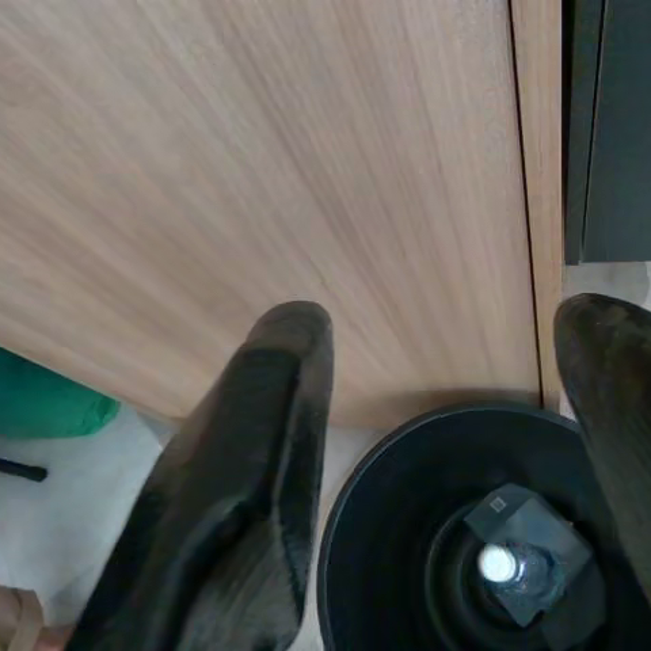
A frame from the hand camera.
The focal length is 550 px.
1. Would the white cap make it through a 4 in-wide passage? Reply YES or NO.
YES
